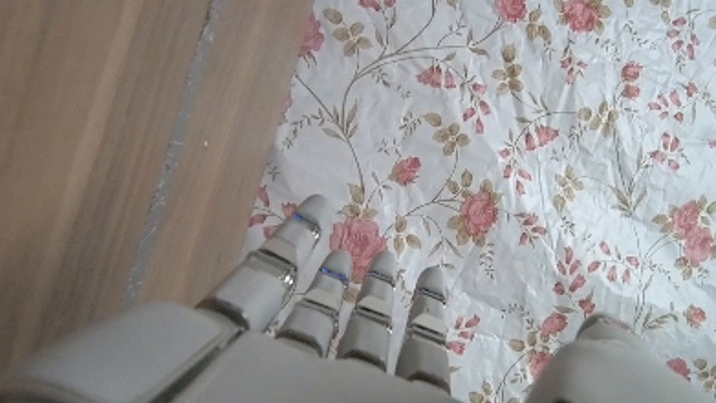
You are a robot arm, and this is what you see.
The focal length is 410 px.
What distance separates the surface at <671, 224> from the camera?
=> 60.5 cm
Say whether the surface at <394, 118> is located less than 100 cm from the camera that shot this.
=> yes
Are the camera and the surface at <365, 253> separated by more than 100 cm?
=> no
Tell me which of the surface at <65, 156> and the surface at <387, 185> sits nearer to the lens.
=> the surface at <65, 156>
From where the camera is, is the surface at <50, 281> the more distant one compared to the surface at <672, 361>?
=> no
